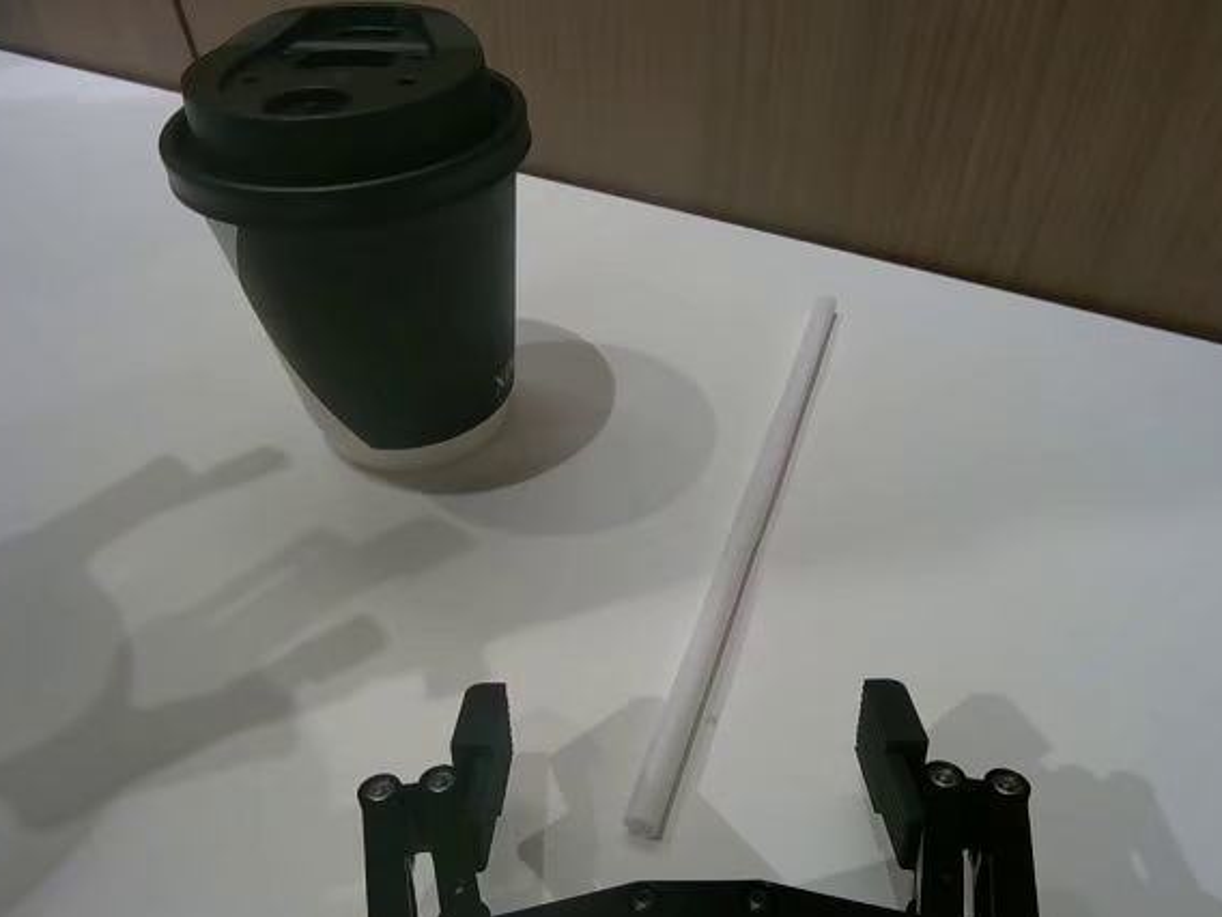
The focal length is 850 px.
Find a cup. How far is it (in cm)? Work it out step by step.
Pixel: (368, 257)
Opposite edges: (252, 305), (530, 132)
Apparent span = √((530 - 252)² + (305 - 132)²) = 327 px
Real span ≈ 8.2 cm
Distance from the camera = focal length · real span / apparent span = 850 · 8.2 / 327 = 21.3 cm
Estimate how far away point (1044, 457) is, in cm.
26.5
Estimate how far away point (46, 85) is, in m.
0.51
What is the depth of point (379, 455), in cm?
25.4
